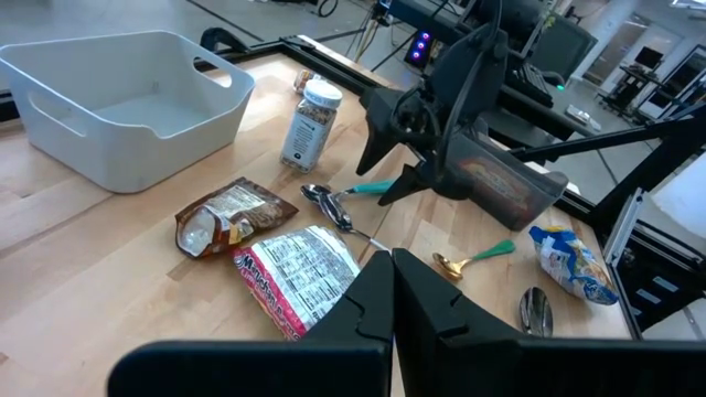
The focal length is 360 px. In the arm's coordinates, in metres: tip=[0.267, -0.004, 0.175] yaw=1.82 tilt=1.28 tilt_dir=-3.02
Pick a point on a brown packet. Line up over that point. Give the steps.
Brown packet: at (241, 210)
Where the gripper would land: below the picture
Offset right in the picture ≈ -0.061 m
Offset up in the picture ≈ 0.198 m
Picture right, in the arm's axes = (cos(yaw), sin(yaw)) = (cos(1.82), sin(1.82)) = (-0.247, 0.969)
Picture up, in the arm's axes = (-sin(yaw), cos(yaw)) = (-0.969, -0.247)
Move = offset right · picture right + offset up · picture up = -0.061 · (-0.247, 0.969) + 0.198 · (-0.969, -0.247) = (-0.177, -0.108) m
Target = tip + move = (0.267, -0.004) + (-0.177, -0.108) = (0.090, -0.112) m
Length of the move = √((-0.177)² + (-0.108)²) = 0.207 m
Lined up before the move (within 0.02 m)? 0.207 ≥ 0.02, so no
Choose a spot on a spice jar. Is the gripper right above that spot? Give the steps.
Spice jar: at (314, 111)
Where the gripper would land: below the picture
Offset right in the picture ≈ -0.019 m
Offset up in the picture ≈ 0.312 m
Picture right, in the arm's axes = (cos(yaw), sin(yaw)) = (cos(1.82), sin(1.82)) = (-0.247, 0.969)
Picture up, in the arm's axes = (-sin(yaw), cos(yaw)) = (-0.969, -0.247)
Move = offset right · picture right + offset up · picture up = -0.019 · (-0.247, 0.969) + 0.312 · (-0.969, -0.247) = (-0.298, -0.095) m
Target = tip + move = (0.267, -0.004) + (-0.298, -0.095) = (-0.031, -0.099) m
Length of the move = √((-0.298)² + (-0.095)²) = 0.313 m
Lined up (within 0.02 m)? 0.313 ≥ 0.02, so no
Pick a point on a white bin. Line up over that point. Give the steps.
White bin: at (126, 114)
Where the gripper would land: below the picture
Offset right in the picture ≈ -0.221 m
Offset up in the picture ≈ 0.312 m
Picture right, in the arm's axes = (cos(yaw), sin(yaw)) = (cos(1.82), sin(1.82)) = (-0.247, 0.969)
Picture up, in the arm's axes = (-sin(yaw), cos(yaw)) = (-0.969, -0.247)
Move = offset right · picture right + offset up · picture up = -0.221 · (-0.247, 0.969) + 0.312 · (-0.969, -0.247) = (-0.248, -0.291) m
Target = tip + move = (0.267, -0.004) + (-0.248, -0.291) = (0.019, -0.295) m
Length of the move = √((-0.248)² + (-0.291)²) = 0.382 m
Lined up before the move (within 0.02 m)? 0.382 ≥ 0.02, so no
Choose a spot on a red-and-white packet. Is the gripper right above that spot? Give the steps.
Red-and-white packet: at (298, 268)
Where the gripper would land: below the picture
Offset right in the picture ≈ -0.002 m
Offset up in the picture ≈ 0.114 m
Picture right, in the arm's axes = (cos(yaw), sin(yaw)) = (cos(1.82), sin(1.82)) = (-0.247, 0.969)
Picture up, in the arm's axes = (-sin(yaw), cos(yaw)) = (-0.969, -0.247)
Move = offset right · picture right + offset up · picture up = -0.002 · (-0.247, 0.969) + 0.114 · (-0.969, -0.247) = (-0.110, -0.030) m
Target = tip + move = (0.267, -0.004) + (-0.110, -0.030) = (0.157, -0.034) m
Length of the move = √((-0.110)² + (-0.030)²) = 0.114 m
Lined up (within 0.02 m)? 0.114 ≥ 0.02, so no
